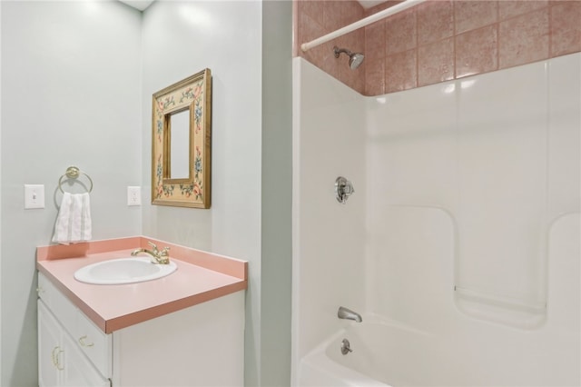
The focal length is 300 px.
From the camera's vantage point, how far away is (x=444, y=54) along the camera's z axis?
1643 mm

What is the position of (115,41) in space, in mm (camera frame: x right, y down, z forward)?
(-1073, -934, 1840)

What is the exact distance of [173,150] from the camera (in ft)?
5.55

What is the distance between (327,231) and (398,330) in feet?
2.52

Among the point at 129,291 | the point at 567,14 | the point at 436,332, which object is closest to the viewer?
the point at 129,291

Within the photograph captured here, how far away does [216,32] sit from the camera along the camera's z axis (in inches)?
55.2

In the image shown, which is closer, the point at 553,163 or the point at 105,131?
the point at 553,163

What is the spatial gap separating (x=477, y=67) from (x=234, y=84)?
1.24 metres

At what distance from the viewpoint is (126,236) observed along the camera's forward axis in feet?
6.26

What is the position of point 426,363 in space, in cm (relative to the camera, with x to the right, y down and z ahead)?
(74, 92, 163)

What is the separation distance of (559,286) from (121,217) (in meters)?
2.33

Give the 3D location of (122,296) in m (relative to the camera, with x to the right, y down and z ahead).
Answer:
(-0.59, 0.36, 1.05)

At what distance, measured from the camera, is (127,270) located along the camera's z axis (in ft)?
5.16

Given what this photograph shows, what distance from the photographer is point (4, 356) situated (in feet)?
4.91

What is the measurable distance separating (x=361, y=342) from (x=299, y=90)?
1.39 m

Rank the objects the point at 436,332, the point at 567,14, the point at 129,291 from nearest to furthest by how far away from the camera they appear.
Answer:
the point at 129,291 → the point at 567,14 → the point at 436,332

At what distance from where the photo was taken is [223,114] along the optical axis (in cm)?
137

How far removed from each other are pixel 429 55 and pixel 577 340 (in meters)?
1.52

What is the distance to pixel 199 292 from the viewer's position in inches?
43.2

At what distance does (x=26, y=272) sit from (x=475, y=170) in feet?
7.79

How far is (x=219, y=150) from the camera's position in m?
1.39

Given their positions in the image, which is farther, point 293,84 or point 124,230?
point 124,230

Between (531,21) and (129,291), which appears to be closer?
(129,291)
